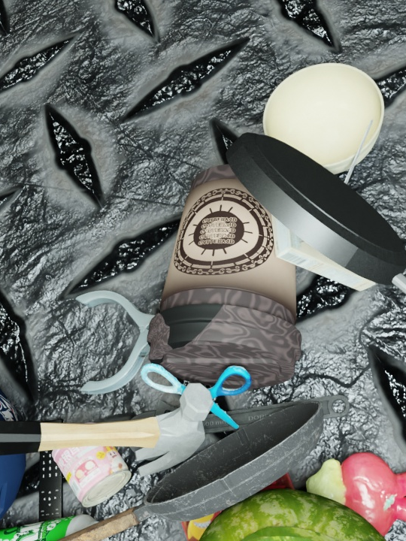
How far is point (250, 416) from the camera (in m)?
0.808
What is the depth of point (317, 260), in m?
0.786
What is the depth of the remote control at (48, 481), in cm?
85.5
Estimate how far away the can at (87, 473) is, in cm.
81.7
